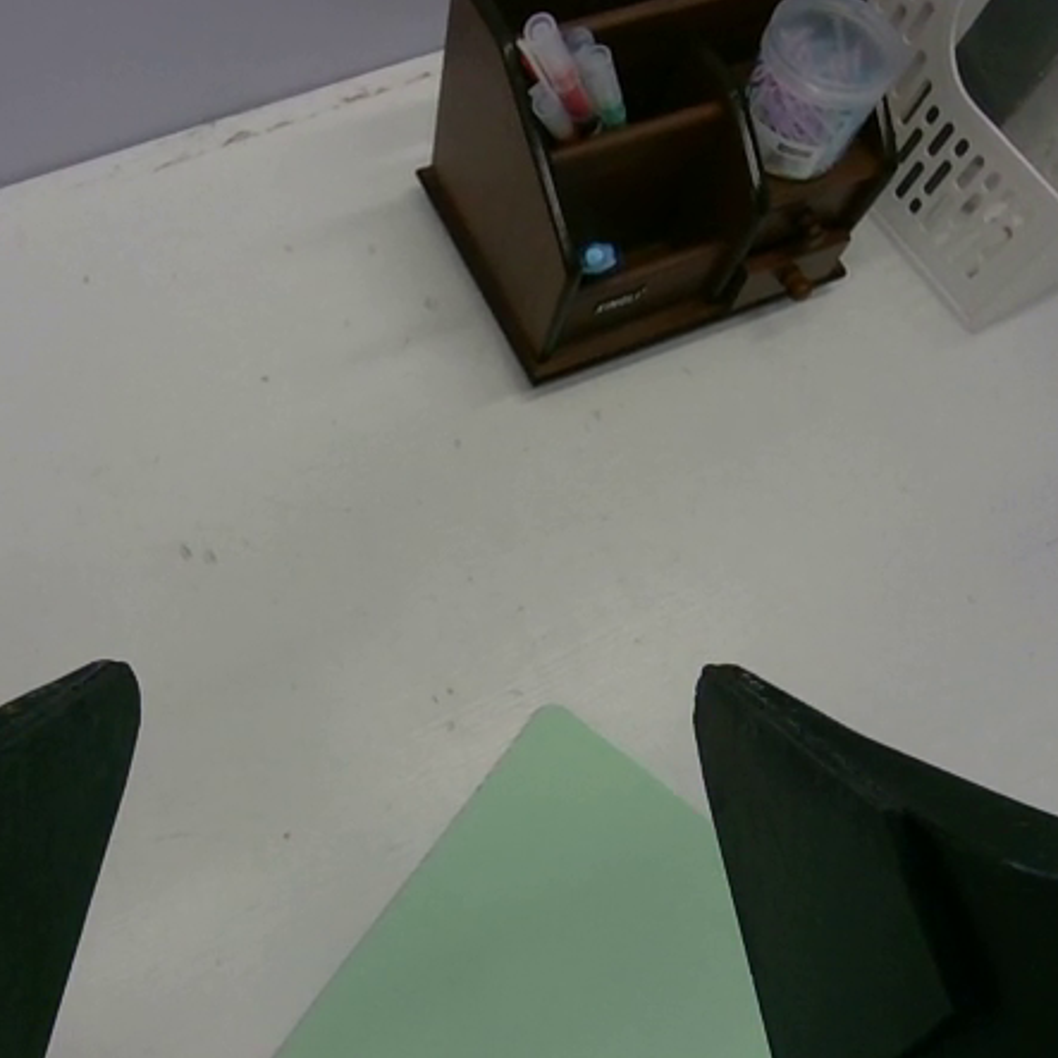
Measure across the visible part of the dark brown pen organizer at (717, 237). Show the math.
Actual size ≈ 22.9 cm
Opposite edges: (426, 187), (880, 187)
Apparent size = 880 - 426 = 454 px
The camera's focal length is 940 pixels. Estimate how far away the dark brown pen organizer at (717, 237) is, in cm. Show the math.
Distance from the camera = focal length · actual size / apparent size = 940 · 22.9 / 454 = 47.4 cm
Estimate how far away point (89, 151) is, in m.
0.500
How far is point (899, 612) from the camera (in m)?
0.460
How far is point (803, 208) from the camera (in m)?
0.452
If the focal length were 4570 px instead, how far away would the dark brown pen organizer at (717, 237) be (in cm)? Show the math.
Distance from the camera = focal length · actual size / apparent size = 4570 · 22.9 / 454 = 230.5 cm
